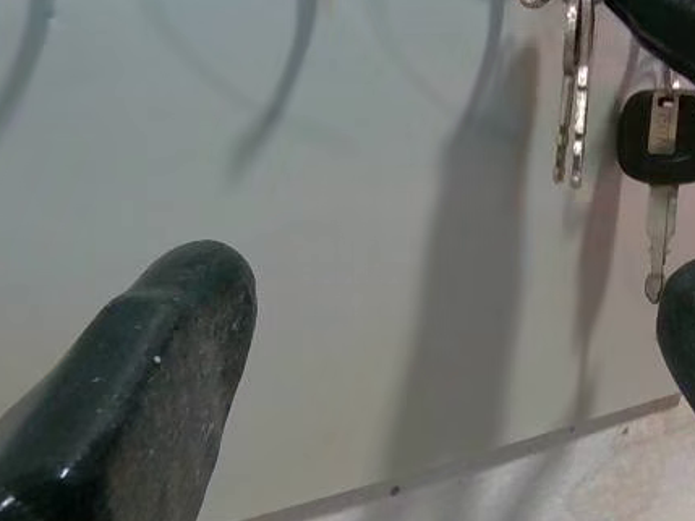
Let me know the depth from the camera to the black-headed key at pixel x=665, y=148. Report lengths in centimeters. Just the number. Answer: 21.3
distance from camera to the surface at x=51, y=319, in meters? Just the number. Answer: 0.168
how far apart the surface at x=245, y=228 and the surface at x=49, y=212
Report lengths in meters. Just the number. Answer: 0.047
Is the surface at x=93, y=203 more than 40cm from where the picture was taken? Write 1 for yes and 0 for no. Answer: 0
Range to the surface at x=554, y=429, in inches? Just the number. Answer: 10.2
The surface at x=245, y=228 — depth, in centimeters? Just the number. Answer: 18.1
